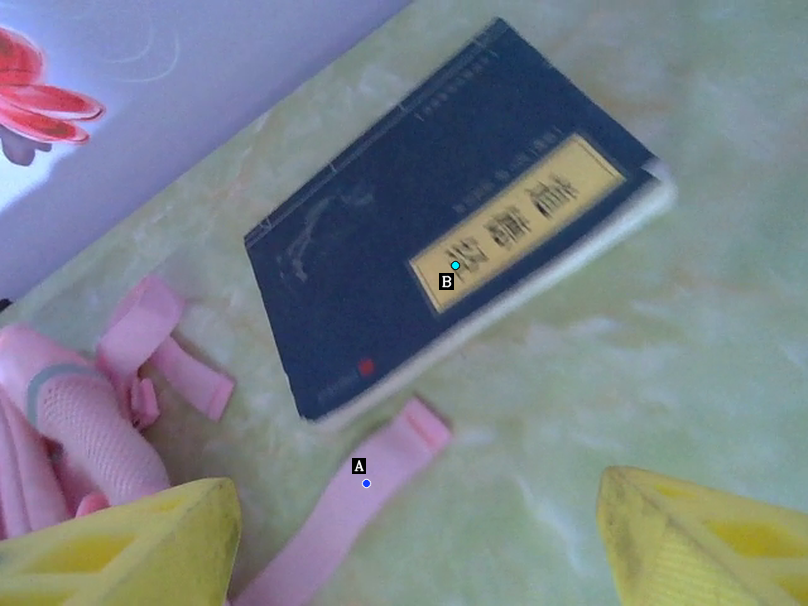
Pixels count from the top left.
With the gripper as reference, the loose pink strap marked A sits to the left.
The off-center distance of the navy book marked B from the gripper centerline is 19 mm to the right.
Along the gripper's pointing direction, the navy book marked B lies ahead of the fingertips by 136 mm.
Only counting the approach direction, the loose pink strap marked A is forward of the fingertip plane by 103 mm.
